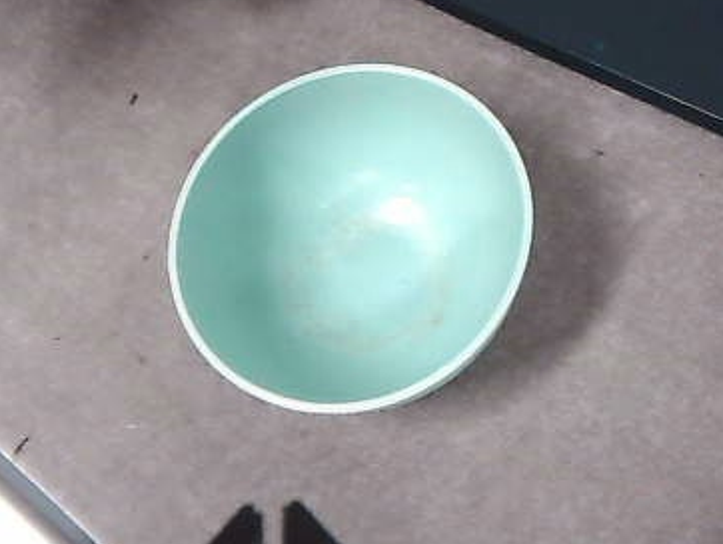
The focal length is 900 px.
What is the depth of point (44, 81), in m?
0.422
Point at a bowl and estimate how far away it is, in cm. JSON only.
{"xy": [352, 239], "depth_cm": 34.5}
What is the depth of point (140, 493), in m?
0.344
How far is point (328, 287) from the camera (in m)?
0.343
